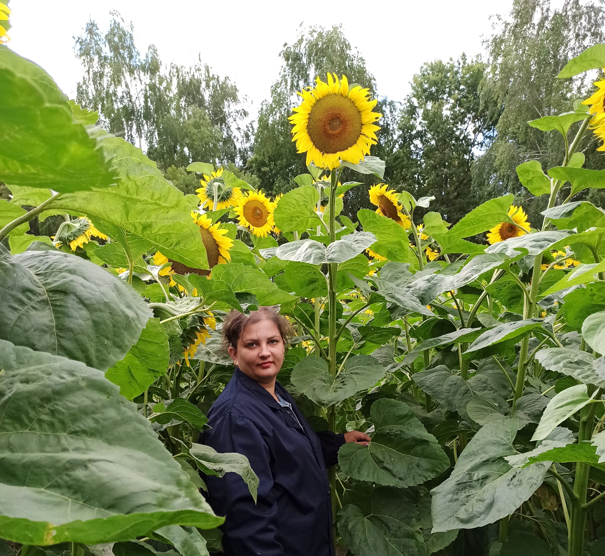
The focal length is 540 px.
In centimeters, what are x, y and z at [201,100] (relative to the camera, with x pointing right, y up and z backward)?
(-391, 687, -2091)

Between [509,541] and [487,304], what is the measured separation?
917mm

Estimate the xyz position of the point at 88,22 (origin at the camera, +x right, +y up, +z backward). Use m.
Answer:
(-7.69, 9.16, -19.42)

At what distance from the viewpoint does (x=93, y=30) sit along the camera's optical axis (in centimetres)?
1944

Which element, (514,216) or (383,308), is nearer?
(383,308)

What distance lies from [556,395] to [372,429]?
0.81 metres

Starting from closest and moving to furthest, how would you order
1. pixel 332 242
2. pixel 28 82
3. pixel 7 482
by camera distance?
pixel 28 82 < pixel 7 482 < pixel 332 242

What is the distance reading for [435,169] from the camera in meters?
18.6

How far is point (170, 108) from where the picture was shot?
19.6 m

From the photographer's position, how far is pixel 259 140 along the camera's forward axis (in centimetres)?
1905

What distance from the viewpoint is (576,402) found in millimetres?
816

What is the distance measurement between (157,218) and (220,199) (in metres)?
1.72

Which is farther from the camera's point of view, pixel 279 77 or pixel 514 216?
pixel 279 77

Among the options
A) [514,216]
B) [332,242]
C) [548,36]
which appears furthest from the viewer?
[548,36]

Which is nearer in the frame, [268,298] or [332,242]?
[268,298]

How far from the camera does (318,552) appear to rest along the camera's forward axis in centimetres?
146

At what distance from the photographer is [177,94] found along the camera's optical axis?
2020 cm

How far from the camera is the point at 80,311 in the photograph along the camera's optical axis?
46 cm

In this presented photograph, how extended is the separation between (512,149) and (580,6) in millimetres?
3805

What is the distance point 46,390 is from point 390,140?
19456 millimetres

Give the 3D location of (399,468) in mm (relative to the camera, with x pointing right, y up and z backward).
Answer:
(242, -473, -1346)

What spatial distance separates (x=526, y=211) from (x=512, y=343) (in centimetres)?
1280

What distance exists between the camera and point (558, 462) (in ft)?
2.88
